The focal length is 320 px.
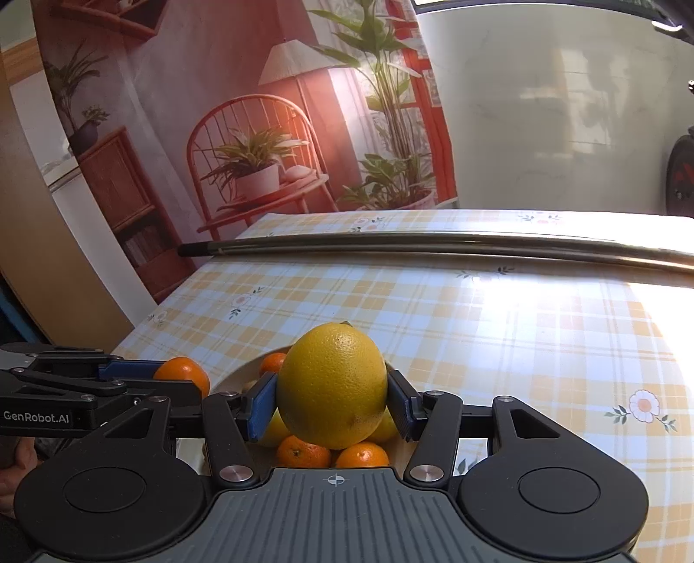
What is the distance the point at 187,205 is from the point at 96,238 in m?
0.40

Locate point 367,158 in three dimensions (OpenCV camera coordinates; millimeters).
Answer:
(121, -492, 1026)

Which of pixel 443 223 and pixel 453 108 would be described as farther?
pixel 453 108

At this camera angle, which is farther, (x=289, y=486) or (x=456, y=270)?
(x=456, y=270)

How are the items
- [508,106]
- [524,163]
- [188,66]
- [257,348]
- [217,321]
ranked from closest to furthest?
[257,348] → [217,321] → [188,66] → [508,106] → [524,163]

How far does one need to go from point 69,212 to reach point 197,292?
35.19 inches

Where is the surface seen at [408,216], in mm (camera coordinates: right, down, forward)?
(127, -142, 513)

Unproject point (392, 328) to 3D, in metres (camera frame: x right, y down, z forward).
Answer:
(0.060, 0.025, 0.318)

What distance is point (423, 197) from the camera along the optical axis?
44.94 inches

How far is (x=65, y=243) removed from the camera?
34.59 inches

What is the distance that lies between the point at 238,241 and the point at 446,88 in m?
1.09

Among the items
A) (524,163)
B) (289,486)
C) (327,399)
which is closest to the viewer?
(289,486)

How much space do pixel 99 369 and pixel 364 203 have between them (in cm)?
105.8

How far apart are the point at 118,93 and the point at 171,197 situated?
0.41 metres

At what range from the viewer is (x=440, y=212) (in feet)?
1.62

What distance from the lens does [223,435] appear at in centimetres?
7.4

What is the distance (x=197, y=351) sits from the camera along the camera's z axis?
0.39 metres

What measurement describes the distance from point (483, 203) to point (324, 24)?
1.01 meters

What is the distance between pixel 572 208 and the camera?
110.9 cm

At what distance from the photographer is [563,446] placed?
5.5 centimetres

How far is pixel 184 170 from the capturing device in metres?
0.88

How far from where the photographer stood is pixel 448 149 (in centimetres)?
106.8

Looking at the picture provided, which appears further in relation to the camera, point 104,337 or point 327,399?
point 104,337
